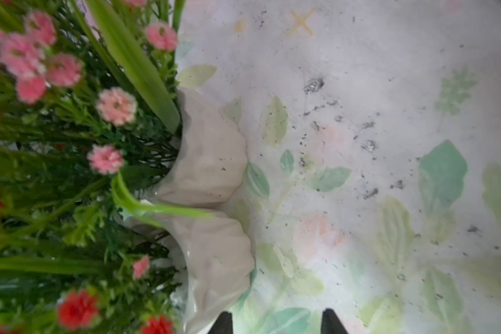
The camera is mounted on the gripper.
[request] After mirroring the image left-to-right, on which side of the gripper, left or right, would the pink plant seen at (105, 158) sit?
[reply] Right
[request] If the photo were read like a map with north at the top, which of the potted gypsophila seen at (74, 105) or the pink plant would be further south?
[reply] The pink plant
